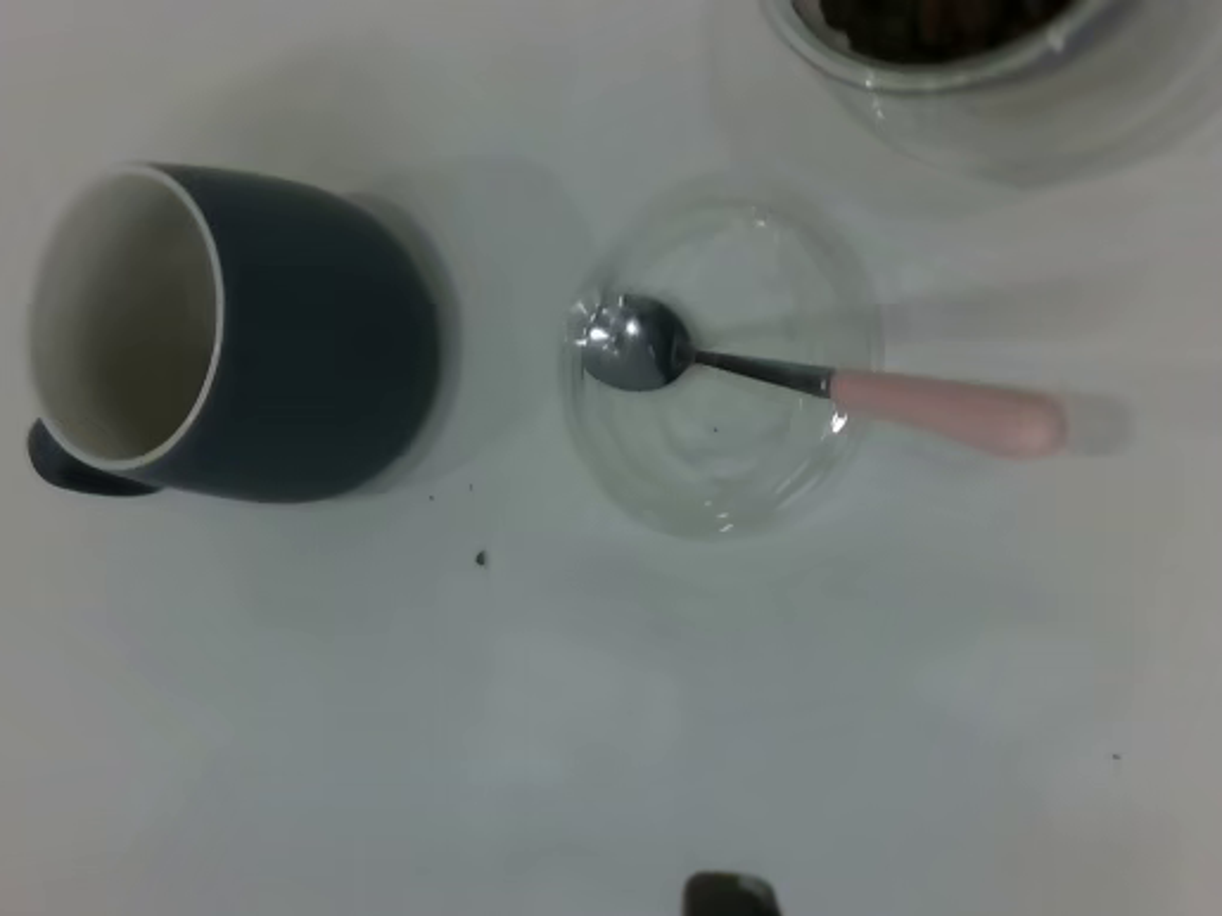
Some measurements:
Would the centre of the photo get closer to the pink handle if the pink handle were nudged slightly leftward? Yes.
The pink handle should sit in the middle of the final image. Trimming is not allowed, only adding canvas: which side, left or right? Right.
